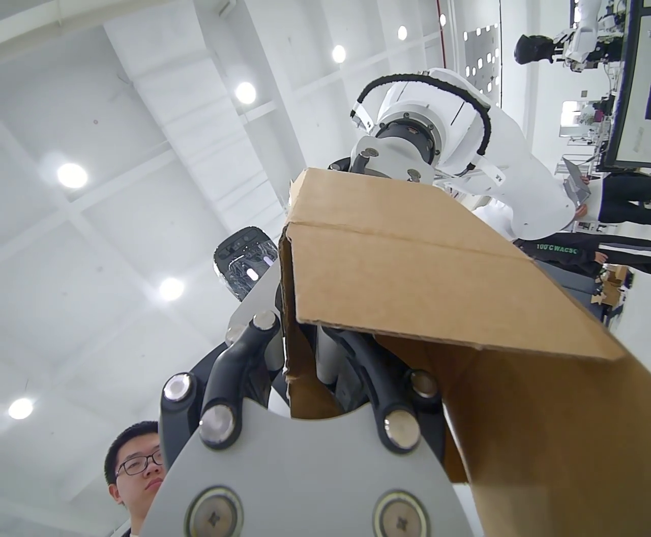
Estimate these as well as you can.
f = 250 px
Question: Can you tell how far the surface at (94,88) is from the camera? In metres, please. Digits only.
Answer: 2.42

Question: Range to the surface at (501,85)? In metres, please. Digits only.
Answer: 4.96

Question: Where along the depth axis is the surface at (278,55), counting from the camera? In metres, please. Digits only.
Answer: 3.59

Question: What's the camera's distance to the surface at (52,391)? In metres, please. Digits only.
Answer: 2.70

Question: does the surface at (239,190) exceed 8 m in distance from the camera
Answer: No

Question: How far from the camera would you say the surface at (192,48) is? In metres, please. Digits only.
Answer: 2.85

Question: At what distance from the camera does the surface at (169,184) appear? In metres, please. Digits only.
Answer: 2.96

